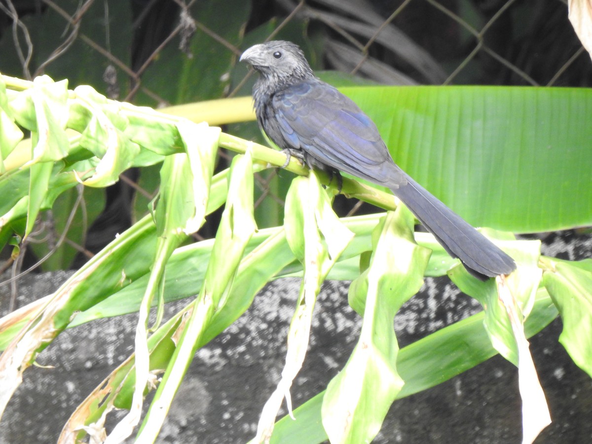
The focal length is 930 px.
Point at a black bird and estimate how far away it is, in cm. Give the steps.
Pixel: (351, 147)
Endpoints: (242, 55), (508, 273)
Apparent size = √((508 - 242)² + (273 - 55)²) = 344 px
True size ≈ 30.0 cm
Depth = focal length × true size / apparent size = 930 × 30.0 / 344 = 81.1 cm
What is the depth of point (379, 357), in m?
0.604
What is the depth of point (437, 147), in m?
0.867
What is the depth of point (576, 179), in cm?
85.2
